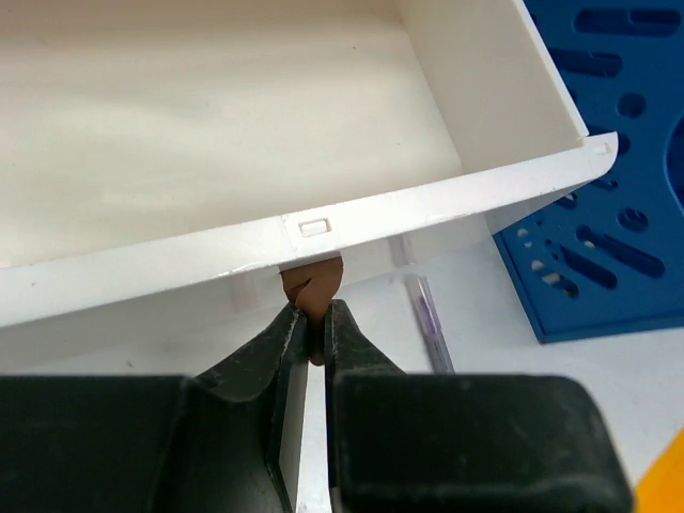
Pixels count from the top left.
Question: From the camera, how far is point (486, 355)?
Options: 48.8 cm | 10.9 cm | 18.0 cm | 29.6 cm
Answer: 29.6 cm

Question: I want to know how far point (433, 408) is from point (583, 343).
Options: 64.5 cm | 119.4 cm | 220.9 cm | 34.9 cm
Answer: 34.9 cm

Question: From point (223, 285), how far is point (314, 479)?
Options: 17.1 cm | 27.4 cm
Answer: 17.1 cm

Question: What depth does the camera see point (433, 408) at?
Options: 3.2 cm | 1.8 cm
Answer: 3.2 cm

Question: What depth does the camera see point (591, 262) at?
Options: 14.8 cm | 25.7 cm
Answer: 25.7 cm

Question: Figure out whether point (249, 373) or point (223, 285) is nearer the camera.
Options: point (249, 373) | point (223, 285)
Answer: point (249, 373)

